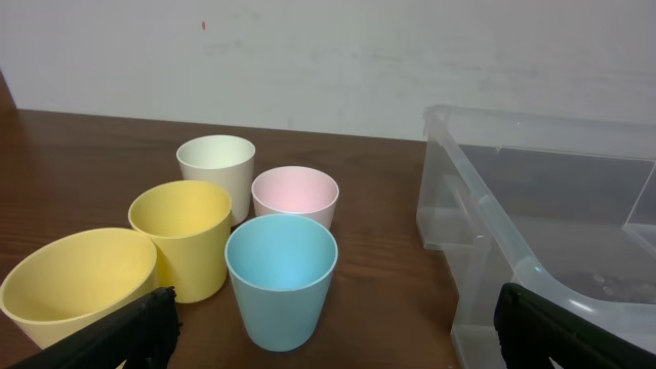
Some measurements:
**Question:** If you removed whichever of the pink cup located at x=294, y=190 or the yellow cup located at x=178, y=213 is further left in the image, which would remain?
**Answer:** The pink cup.

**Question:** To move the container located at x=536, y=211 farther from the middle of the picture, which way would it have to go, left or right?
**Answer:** Right.

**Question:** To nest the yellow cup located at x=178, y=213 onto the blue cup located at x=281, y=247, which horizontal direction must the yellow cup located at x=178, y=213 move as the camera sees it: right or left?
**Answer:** Right.

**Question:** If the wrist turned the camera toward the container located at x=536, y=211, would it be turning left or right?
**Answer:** Right.

